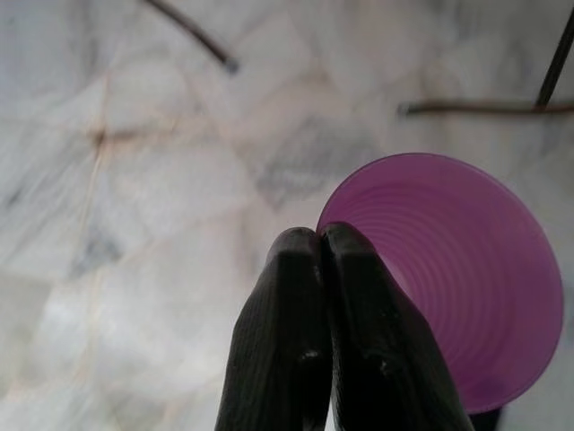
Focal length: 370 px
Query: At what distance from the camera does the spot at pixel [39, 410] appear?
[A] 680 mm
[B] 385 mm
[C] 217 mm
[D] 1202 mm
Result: A
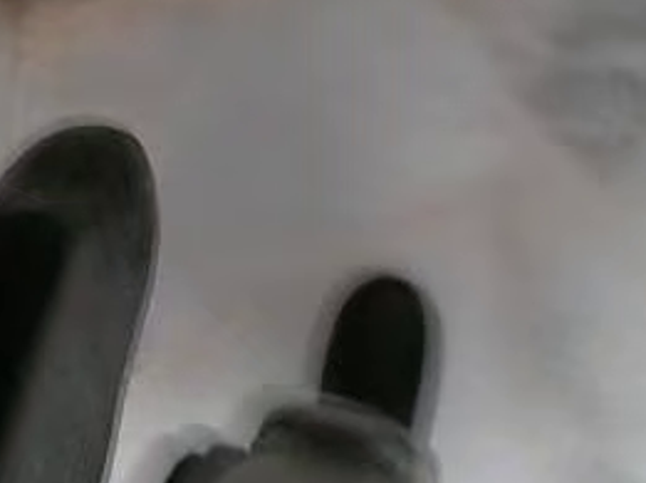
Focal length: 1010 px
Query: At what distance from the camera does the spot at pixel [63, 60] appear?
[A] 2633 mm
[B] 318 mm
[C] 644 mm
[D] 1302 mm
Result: C
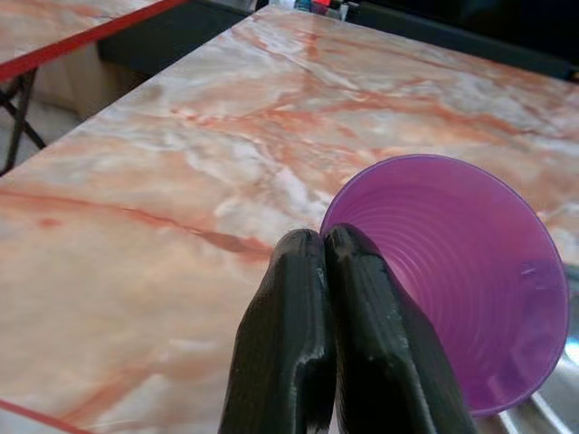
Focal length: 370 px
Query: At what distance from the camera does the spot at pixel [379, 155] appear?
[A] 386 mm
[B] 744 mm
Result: A
